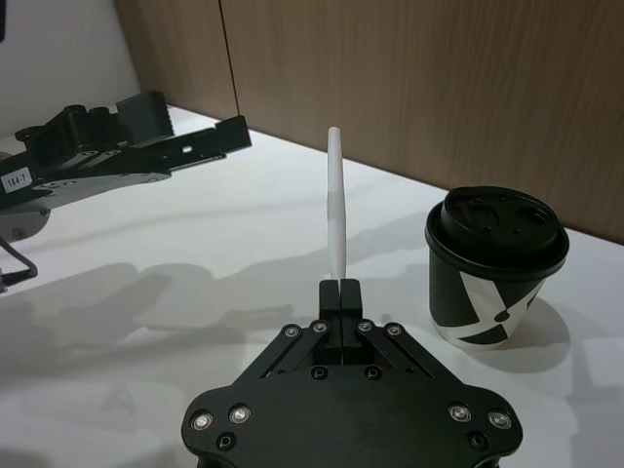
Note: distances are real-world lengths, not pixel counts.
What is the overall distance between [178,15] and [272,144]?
28.1 cm

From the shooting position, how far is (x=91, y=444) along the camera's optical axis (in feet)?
0.853

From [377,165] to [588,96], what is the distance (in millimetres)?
254

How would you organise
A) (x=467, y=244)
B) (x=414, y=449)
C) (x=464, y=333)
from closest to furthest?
1. (x=414, y=449)
2. (x=467, y=244)
3. (x=464, y=333)

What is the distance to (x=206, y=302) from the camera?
0.360 meters

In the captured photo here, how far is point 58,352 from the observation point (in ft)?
1.060

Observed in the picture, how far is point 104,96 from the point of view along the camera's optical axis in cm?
82.4

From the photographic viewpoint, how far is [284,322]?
0.336m

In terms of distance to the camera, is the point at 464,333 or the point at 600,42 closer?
the point at 464,333

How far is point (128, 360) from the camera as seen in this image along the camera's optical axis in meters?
0.312

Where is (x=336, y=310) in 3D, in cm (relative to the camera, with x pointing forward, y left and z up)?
(16.1, -1.0, -3.2)

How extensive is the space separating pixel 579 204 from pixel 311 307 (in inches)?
11.57

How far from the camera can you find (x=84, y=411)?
0.279 metres

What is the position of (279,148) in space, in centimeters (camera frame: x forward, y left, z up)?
(61.7, 5.6, 13.6)

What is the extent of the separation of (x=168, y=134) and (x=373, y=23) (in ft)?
1.194

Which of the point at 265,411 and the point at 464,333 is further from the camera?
the point at 464,333

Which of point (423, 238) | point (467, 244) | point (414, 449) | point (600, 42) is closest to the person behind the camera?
point (414, 449)

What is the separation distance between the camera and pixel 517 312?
0.265 metres

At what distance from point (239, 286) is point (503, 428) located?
0.303 m

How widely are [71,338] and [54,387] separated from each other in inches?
1.89

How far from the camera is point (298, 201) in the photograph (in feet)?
1.621

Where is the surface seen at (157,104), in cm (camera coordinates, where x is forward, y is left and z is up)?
(16.4, 6.7, 5.5)
